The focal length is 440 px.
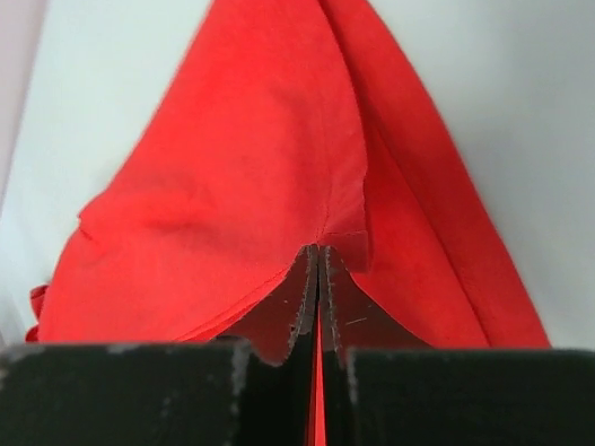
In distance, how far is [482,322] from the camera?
0.600 feet

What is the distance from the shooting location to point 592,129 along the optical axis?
13.6 centimetres

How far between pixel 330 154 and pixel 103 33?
220 millimetres

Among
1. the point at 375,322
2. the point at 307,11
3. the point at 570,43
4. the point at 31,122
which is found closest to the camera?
the point at 375,322

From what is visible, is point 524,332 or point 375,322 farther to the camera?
point 524,332

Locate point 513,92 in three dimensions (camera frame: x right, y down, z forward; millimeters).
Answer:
(75, -45, 150)

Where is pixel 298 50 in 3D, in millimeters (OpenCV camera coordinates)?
(1, -83, 214)

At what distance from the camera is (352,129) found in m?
0.201

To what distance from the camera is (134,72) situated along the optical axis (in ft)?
1.005

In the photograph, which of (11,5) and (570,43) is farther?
(11,5)

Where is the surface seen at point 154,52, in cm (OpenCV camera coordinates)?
(-9.0, -10.8, 28.5)

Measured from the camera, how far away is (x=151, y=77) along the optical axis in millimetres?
292

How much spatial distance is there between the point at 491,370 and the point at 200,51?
252 millimetres

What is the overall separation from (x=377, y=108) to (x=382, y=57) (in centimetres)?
2.2

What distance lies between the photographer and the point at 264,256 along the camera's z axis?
25.1 cm

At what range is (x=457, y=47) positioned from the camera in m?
0.159

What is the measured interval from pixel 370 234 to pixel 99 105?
26.2 centimetres

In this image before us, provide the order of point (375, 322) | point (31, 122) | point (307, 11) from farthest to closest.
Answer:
point (31, 122) → point (307, 11) → point (375, 322)

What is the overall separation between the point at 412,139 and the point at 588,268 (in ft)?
0.274

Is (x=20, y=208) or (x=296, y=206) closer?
(x=296, y=206)

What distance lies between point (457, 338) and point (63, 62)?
1.235ft

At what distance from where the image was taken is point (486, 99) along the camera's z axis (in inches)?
6.15

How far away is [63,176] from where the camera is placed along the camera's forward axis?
1.390 ft
